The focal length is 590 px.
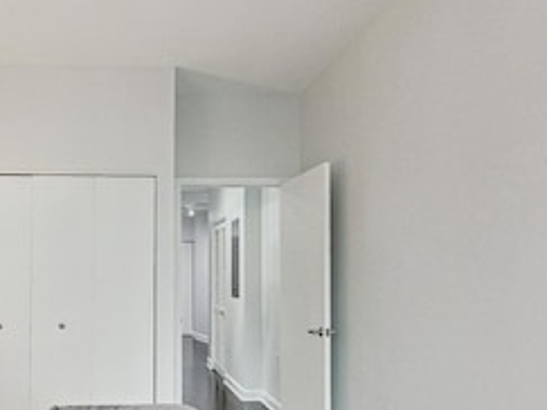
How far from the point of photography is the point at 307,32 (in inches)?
150

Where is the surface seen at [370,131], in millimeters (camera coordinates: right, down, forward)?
(490, -382, 3702)

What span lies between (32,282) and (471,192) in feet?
8.79

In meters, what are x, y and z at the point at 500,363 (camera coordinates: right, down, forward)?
(0.81, 0.62, 2.43)

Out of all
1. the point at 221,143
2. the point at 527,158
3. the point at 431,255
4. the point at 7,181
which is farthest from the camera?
the point at 221,143

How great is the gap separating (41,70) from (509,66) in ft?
9.11

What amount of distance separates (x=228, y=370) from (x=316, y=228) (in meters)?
3.70

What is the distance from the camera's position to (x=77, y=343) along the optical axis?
12.4 ft

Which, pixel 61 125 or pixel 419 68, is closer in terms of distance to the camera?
pixel 419 68

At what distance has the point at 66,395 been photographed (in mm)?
3723

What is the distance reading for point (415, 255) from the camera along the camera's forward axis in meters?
3.11

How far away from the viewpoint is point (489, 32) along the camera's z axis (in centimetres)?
269

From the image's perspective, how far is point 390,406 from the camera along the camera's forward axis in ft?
10.6

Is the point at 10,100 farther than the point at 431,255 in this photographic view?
Yes

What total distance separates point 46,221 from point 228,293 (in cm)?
394

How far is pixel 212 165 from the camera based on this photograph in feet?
15.2

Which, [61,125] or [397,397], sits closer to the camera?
[397,397]

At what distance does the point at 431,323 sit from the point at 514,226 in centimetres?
68

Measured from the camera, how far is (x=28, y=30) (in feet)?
11.0

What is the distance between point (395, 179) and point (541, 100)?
1.06 m

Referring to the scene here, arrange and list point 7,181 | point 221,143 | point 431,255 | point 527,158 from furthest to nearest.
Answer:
point 221,143
point 7,181
point 431,255
point 527,158

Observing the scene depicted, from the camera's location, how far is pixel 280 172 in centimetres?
478

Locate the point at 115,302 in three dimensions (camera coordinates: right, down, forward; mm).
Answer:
(-1085, 670, 3895)
